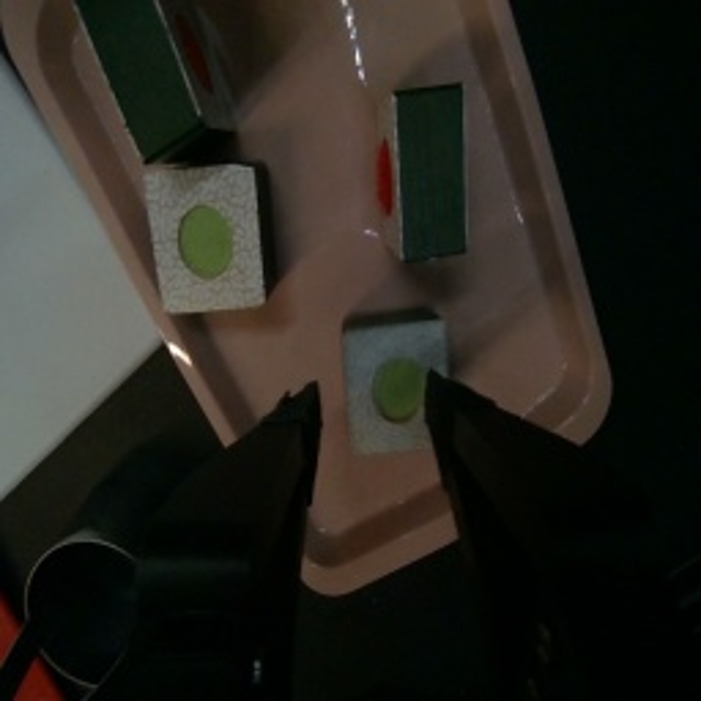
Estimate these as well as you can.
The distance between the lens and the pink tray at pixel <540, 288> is 177 mm.
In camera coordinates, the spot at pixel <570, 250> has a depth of 164 mm.
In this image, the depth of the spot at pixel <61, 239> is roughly 163 mm.
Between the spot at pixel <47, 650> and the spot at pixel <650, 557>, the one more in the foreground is the spot at pixel <650, 557>.
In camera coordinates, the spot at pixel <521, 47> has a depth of 146 mm.
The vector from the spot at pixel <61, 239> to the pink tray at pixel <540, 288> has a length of 191 mm.
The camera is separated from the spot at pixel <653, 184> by 167 mm.
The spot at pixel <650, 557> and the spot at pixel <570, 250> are 113 mm apart.
